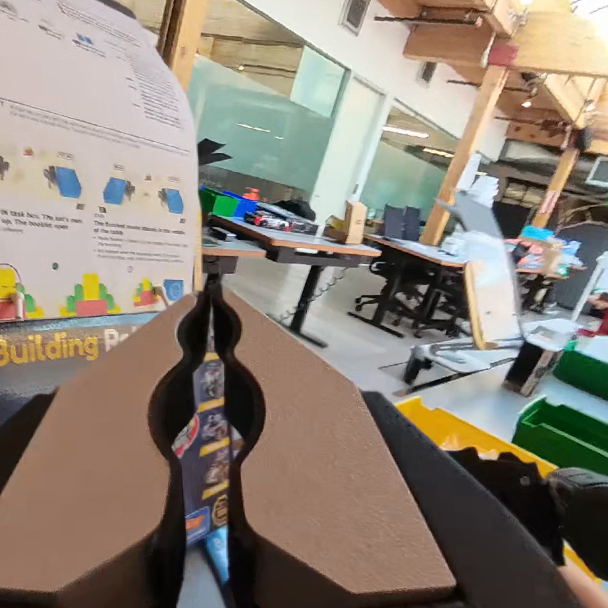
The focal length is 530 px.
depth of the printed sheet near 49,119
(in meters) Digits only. 0.433
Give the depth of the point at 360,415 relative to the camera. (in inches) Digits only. 3.6
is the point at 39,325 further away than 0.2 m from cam yep
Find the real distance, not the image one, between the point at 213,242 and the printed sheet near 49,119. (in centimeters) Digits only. 201.2
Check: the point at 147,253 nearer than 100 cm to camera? yep
